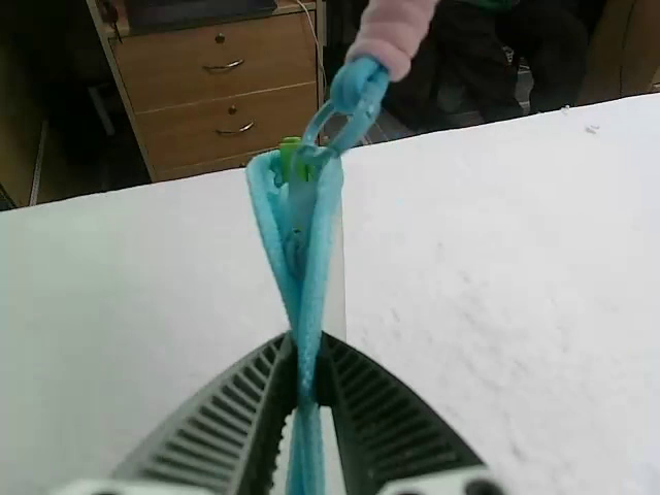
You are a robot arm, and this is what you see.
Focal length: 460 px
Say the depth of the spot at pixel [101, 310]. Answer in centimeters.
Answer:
roughly 39.4 cm
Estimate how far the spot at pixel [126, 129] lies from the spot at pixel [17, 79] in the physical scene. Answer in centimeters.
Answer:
roughly 50.3 cm
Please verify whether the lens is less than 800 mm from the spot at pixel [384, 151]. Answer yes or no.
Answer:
yes
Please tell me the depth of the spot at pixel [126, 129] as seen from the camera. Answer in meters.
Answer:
roughly 1.712 m
